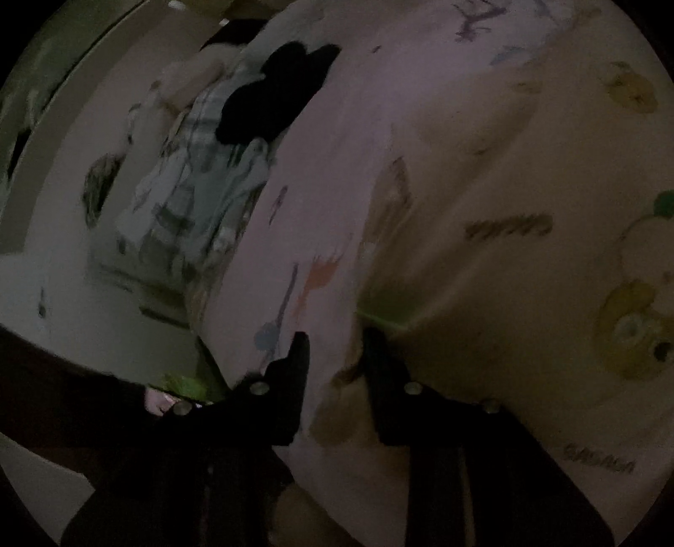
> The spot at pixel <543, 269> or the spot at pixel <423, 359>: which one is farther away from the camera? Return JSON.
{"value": "spot at pixel <423, 359>"}
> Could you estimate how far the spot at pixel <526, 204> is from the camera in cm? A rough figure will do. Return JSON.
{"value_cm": 9}
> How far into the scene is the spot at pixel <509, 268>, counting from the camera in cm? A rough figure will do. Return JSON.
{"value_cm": 9}
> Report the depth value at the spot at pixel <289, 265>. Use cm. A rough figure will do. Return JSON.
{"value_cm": 26}
